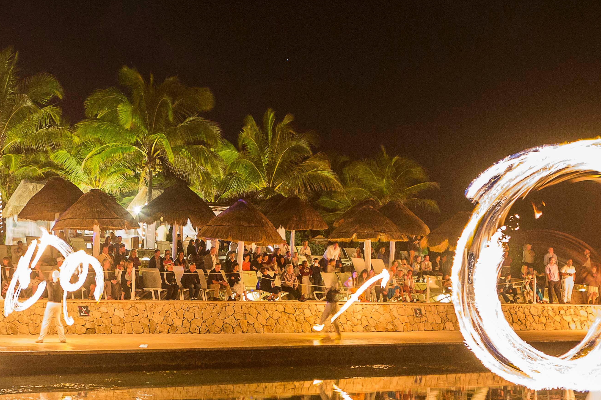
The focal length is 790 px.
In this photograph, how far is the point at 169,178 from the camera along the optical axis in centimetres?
3621

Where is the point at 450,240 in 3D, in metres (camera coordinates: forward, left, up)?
(30.17, -5.46, -1.55)

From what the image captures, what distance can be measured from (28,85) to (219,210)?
11.8 meters

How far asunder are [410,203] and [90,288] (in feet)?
98.9

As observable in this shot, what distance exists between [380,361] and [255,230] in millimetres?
6855

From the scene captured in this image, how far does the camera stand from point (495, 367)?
8.94 m

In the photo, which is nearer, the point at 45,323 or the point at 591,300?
the point at 45,323

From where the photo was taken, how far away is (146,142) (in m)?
34.5

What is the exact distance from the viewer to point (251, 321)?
21.4 m

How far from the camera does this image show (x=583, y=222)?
4119 cm

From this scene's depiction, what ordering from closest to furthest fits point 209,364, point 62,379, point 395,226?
point 62,379
point 209,364
point 395,226

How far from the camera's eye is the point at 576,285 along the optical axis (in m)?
31.8

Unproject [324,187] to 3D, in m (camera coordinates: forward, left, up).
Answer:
(42.95, -1.23, 0.64)

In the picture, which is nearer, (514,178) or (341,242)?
(514,178)

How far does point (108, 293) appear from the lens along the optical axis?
2091 centimetres

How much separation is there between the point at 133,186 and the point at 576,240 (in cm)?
2144

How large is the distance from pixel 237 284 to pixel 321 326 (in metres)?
3.22

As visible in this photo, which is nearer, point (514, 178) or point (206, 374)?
point (514, 178)

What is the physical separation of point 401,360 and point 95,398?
29.8 feet

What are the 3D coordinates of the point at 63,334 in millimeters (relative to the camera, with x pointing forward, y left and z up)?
(15984, 4954, -2809)

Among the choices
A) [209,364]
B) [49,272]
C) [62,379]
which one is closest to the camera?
[62,379]

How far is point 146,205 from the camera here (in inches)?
1031

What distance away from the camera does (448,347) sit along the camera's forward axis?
19264mm
